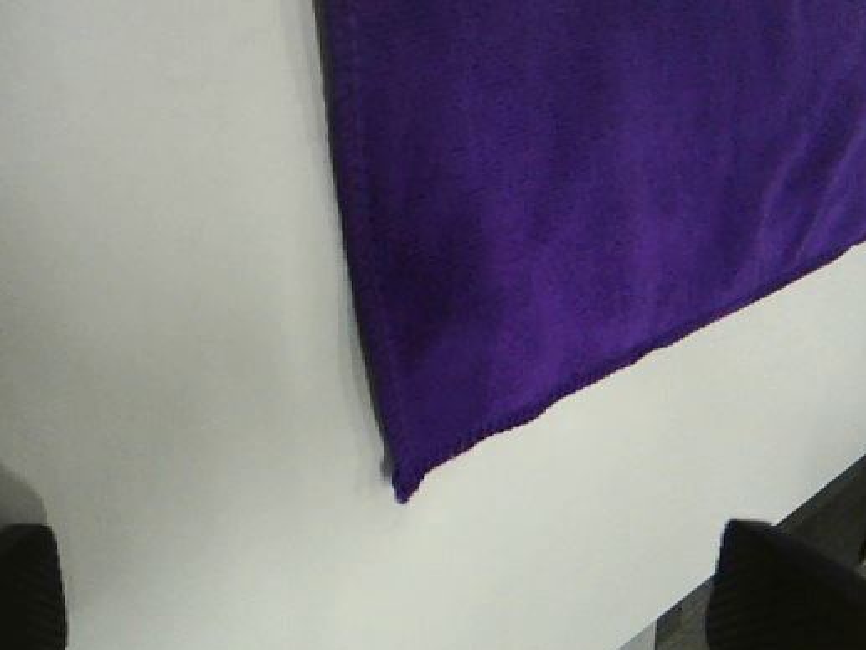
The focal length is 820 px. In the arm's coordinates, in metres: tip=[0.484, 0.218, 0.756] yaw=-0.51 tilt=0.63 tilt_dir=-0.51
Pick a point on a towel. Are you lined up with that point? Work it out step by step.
Towel: pixel (577, 180)
Where the gripper would land, going straight down: (264, 482)
Gap right in the picture ≈ 0.080 m
Gap up in the picture ≈ 0.048 m
Picture right, in the arm's axes = (cos(yaw), sin(yaw)) = (cos(-0.51), sin(-0.51)) = (0.873, -0.488)
Picture up, in the arm's axes = (-sin(yaw), cos(yaw)) = (0.488, 0.873)
Move = gap right × picture right + gap up × picture up = 0.080 × (0.873, -0.488) + 0.048 × (0.488, 0.873) = (0.093, 0.003) m
Target = tip + move = (0.484, 0.218) + (0.093, 0.003) = (0.577, 0.221) m
Length of the move = √(0.093² + 0.003²) = 0.093 m
Lined up (within 0.02 m)? 0.093 ≥ 0.02, so no
